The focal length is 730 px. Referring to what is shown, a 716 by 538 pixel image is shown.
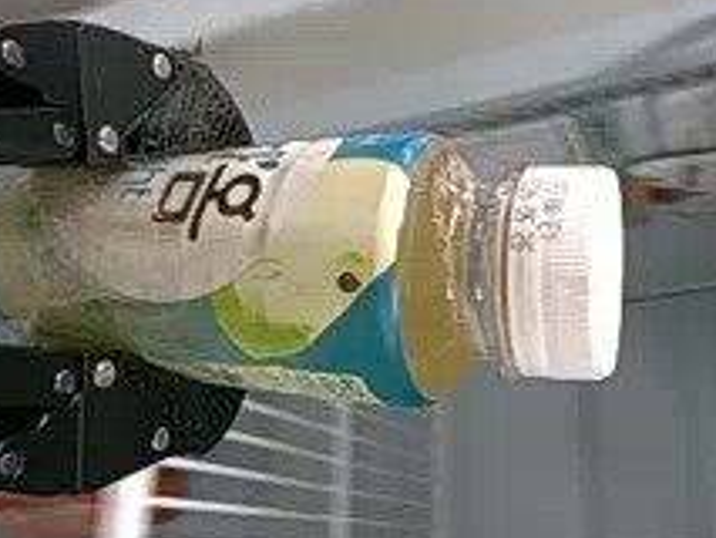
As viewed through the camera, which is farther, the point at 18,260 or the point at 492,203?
the point at 18,260

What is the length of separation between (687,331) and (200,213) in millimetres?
496

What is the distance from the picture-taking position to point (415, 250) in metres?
0.13

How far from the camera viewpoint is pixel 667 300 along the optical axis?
0.55 meters

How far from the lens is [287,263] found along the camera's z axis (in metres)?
0.13

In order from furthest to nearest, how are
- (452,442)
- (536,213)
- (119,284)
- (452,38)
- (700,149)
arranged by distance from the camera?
(452,442)
(700,149)
(452,38)
(119,284)
(536,213)

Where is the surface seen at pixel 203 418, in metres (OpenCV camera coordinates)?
(-0.034, 0.034, 0.173)

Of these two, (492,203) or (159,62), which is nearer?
(492,203)

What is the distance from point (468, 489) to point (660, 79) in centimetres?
39.7

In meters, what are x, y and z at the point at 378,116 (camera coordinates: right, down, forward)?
(0.010, -0.072, 0.343)

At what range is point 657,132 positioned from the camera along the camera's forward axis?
13.31 inches

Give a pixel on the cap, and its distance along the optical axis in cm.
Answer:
(566, 274), 12.3 cm

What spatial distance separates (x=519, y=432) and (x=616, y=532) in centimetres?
10.8

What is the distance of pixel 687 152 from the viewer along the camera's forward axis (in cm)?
35.0

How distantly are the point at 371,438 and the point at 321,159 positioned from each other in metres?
0.39

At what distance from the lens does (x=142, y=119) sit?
0.16 m

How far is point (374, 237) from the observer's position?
0.417ft

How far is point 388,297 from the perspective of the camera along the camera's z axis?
0.13 meters
